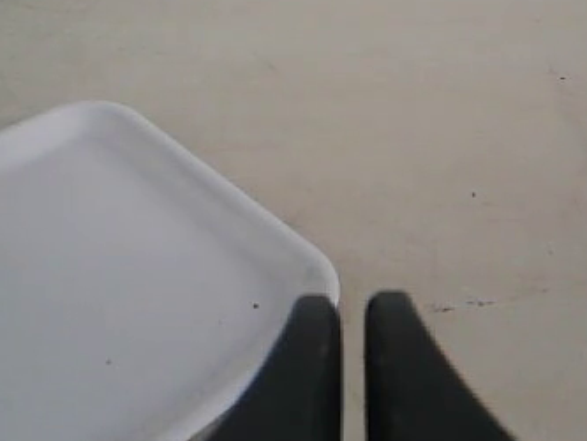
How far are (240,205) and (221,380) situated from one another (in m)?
0.089

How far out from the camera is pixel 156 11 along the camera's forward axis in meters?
0.561

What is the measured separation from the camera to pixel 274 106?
18.82 inches

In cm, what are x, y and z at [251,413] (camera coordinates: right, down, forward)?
(-0.4, 1.9, 8.9)

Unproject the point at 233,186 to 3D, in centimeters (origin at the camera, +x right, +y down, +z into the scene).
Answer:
(-2.8, -1.6, 41.0)

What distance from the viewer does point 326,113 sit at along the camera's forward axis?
1.548 ft

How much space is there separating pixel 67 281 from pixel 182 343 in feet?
0.204

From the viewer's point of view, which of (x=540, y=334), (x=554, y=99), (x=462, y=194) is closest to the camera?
(x=540, y=334)

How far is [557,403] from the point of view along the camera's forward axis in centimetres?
33.1

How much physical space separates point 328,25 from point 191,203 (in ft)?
0.616

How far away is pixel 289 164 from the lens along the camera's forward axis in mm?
438

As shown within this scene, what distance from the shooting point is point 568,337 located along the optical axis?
0.354 m

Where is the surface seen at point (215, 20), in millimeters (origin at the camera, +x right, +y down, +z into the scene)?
(-50, -128, 552)

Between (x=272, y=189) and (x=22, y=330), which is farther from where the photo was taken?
(x=272, y=189)

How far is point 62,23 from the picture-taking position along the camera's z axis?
549mm

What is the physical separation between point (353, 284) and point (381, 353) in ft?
0.914

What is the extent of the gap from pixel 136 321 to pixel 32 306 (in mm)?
45

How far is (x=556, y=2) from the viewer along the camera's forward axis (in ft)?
1.868

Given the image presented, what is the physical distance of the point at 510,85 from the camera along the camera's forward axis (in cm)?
49.2

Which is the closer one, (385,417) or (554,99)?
(385,417)

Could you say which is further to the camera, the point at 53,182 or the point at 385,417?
the point at 53,182

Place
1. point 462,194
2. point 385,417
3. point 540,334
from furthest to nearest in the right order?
point 462,194 → point 540,334 → point 385,417

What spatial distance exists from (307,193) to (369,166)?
38 millimetres
